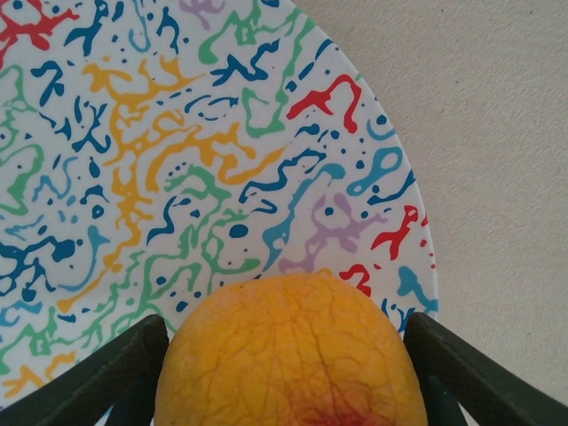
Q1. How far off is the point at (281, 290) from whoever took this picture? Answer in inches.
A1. 3.3

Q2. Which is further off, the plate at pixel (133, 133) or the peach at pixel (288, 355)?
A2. plate

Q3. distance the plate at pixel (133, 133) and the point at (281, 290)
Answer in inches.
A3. 2.9

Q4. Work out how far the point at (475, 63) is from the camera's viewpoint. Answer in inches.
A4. 5.0

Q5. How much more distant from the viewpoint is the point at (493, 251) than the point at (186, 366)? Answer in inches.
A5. 2.1

